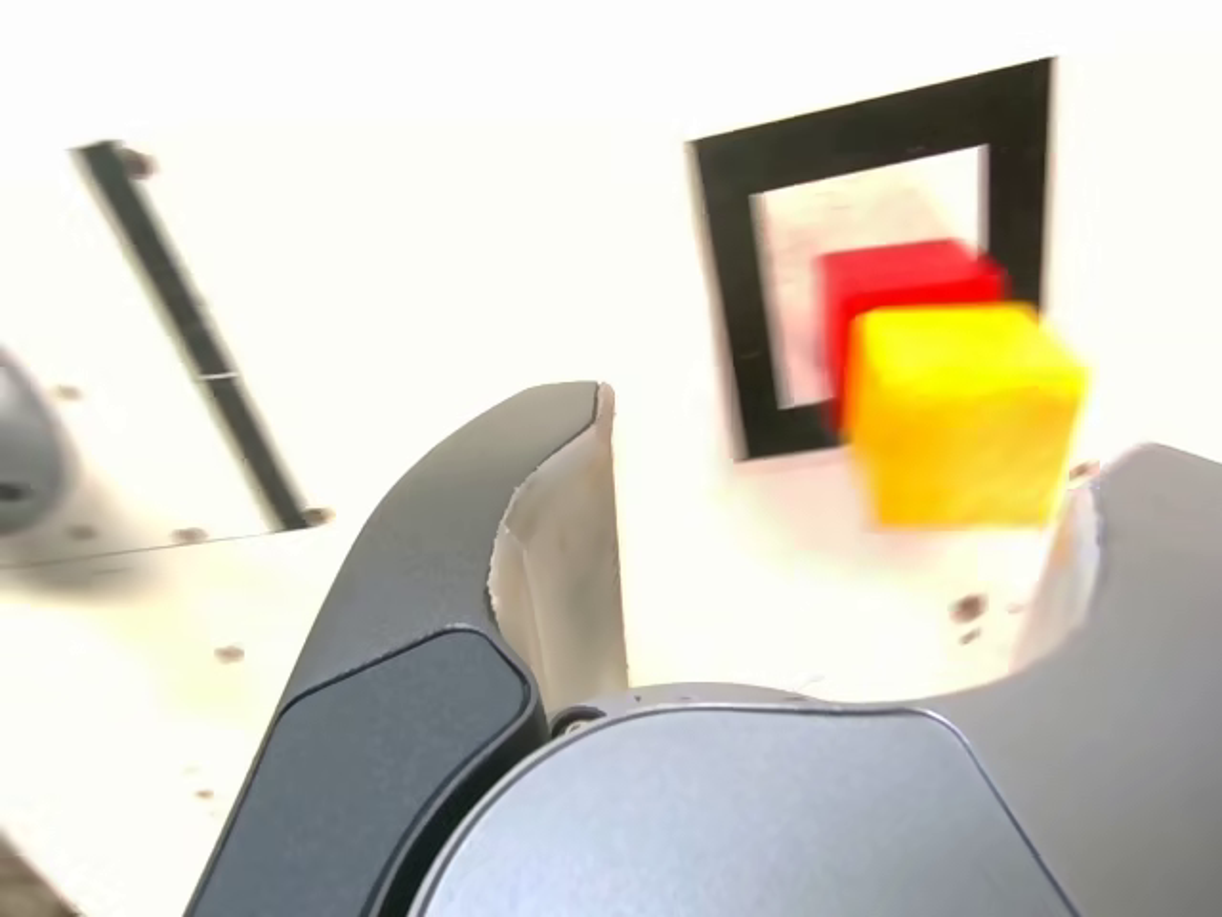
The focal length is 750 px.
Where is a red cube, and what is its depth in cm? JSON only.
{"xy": [940, 272], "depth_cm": 19.0}
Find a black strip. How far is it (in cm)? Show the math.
Location: (146, 239)
Opposite edges: (93, 143), (297, 528)
Size in pixels = sqrt((297 - 93)^2 + (528 - 143)^2) = 436 px
Actual size ≈ 14.8 cm
Distance from the camera = focal length * actual size / size in pixels = 750 * 14.8 / 436 = 25.5 cm
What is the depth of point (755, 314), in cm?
23.3
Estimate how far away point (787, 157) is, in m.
0.210
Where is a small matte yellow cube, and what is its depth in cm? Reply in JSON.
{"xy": [961, 396], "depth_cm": 15.3}
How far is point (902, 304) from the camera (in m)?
0.186
